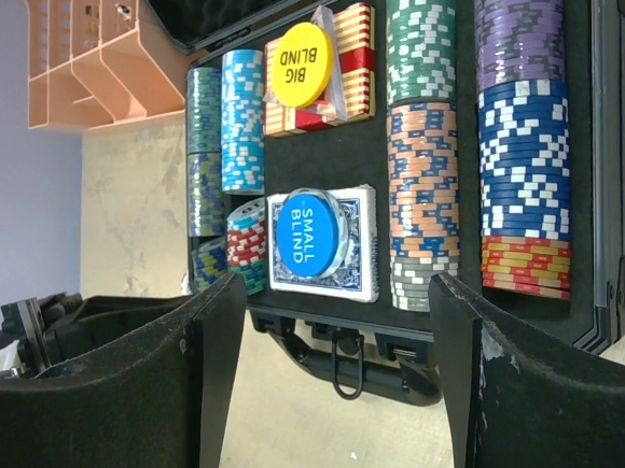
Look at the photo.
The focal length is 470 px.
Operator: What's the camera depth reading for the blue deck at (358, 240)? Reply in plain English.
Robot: The blue deck at (358, 240) has a depth from the camera of 27.1 cm.
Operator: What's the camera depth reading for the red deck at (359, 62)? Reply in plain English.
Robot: The red deck at (359, 62) has a depth from the camera of 26.6 cm.
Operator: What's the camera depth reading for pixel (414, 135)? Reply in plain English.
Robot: Pixel (414, 135) has a depth from the camera of 23.0 cm.
